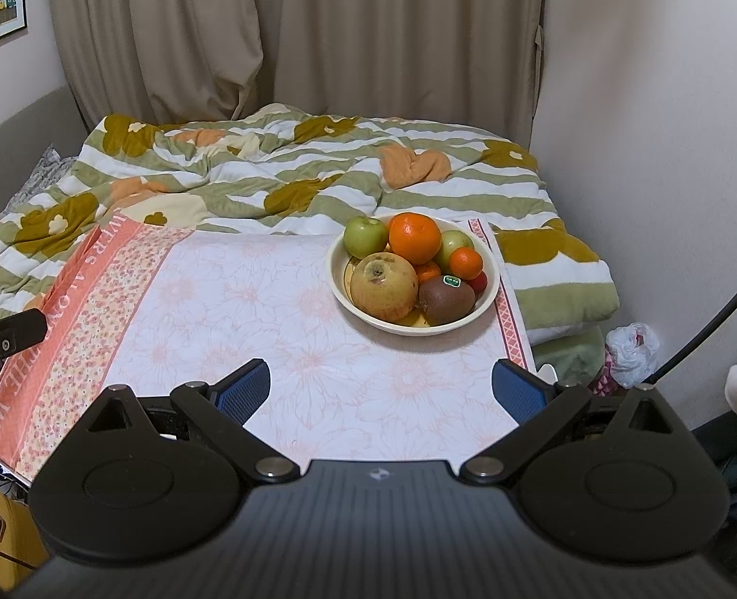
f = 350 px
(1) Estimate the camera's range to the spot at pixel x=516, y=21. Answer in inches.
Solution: About 38.8in.
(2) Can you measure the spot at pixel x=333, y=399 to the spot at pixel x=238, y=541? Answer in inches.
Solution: About 11.6in.
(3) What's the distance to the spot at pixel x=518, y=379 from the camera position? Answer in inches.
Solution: About 4.4in.
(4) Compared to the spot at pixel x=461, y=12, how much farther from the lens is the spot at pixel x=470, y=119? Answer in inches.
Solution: About 15.1in.
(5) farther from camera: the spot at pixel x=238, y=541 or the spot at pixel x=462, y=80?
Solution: The spot at pixel x=462, y=80.
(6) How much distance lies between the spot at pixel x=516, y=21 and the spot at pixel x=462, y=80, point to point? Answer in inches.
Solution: About 14.2in.
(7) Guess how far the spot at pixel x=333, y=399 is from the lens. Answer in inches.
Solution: About 12.9in.
